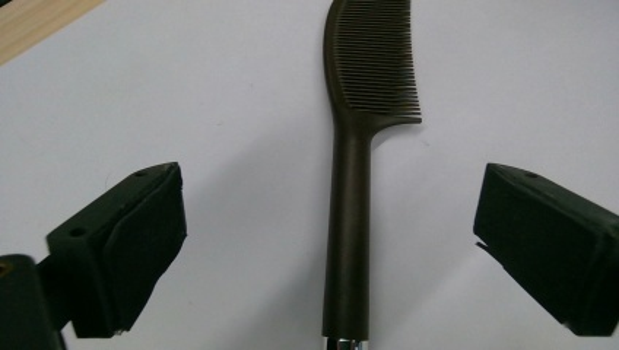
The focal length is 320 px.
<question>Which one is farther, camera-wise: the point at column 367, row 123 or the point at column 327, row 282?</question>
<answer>Looks like the point at column 367, row 123.</answer>
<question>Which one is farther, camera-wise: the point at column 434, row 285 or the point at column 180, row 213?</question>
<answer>Looks like the point at column 434, row 285.</answer>
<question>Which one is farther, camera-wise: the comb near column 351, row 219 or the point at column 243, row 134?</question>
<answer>Looks like the point at column 243, row 134.</answer>
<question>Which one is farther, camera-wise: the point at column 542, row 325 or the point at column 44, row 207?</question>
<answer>Looks like the point at column 44, row 207.</answer>
